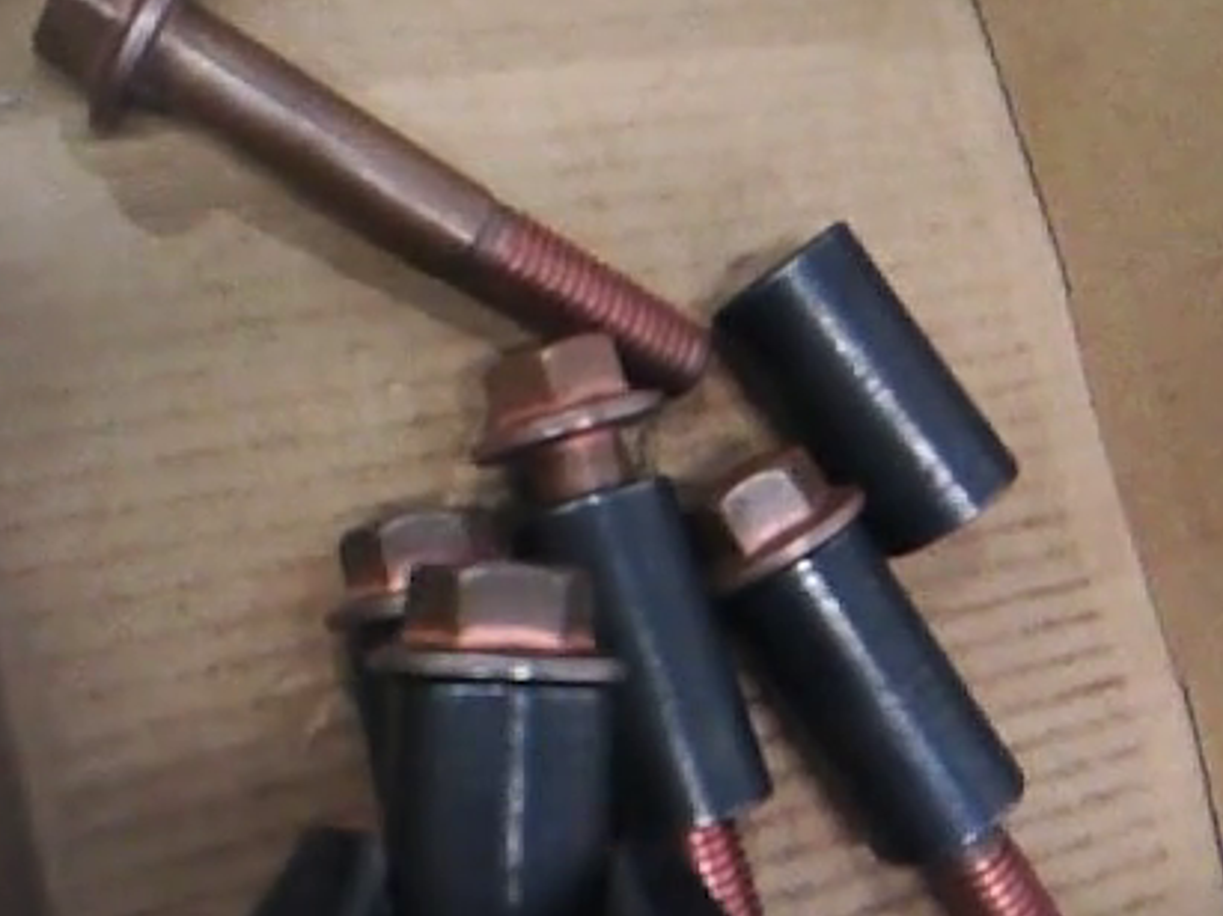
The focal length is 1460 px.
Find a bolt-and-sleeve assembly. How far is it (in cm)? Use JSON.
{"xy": [504, 795], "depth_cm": 10.7}
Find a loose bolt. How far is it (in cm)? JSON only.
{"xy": [331, 141], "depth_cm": 13.7}
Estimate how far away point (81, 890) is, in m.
0.129
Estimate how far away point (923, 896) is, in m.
0.158
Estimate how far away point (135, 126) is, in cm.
14.1
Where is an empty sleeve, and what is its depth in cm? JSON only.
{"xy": [879, 379], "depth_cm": 14.6}
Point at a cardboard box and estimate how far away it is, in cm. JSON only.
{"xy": [1132, 197], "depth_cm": 16.6}
